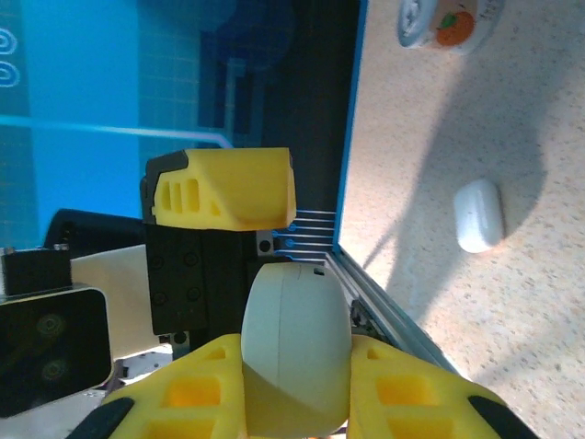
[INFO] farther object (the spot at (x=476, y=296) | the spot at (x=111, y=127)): The spot at (x=111, y=127).
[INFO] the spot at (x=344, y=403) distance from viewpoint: 8 centimetres.
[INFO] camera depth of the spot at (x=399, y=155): 48 centimetres.
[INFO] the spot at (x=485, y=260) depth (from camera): 31 centimetres.
